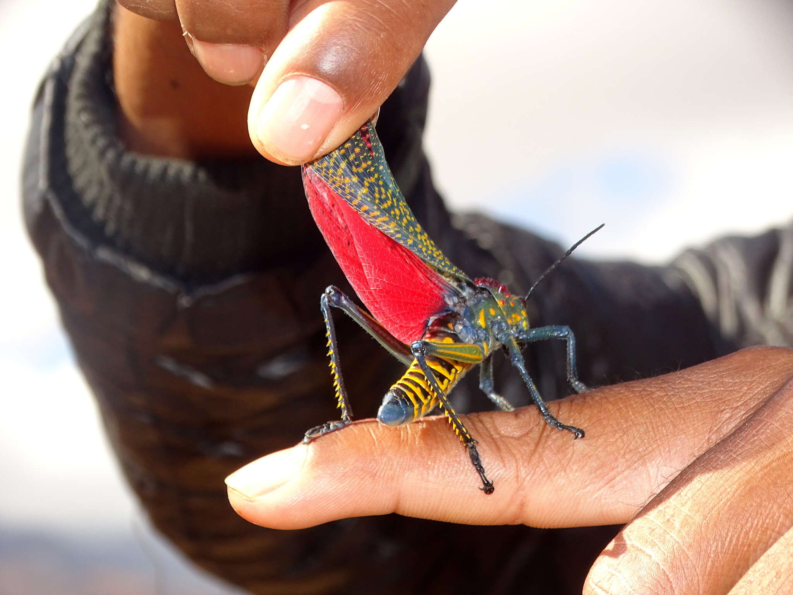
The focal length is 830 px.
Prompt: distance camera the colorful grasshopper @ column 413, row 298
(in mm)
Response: 127 mm

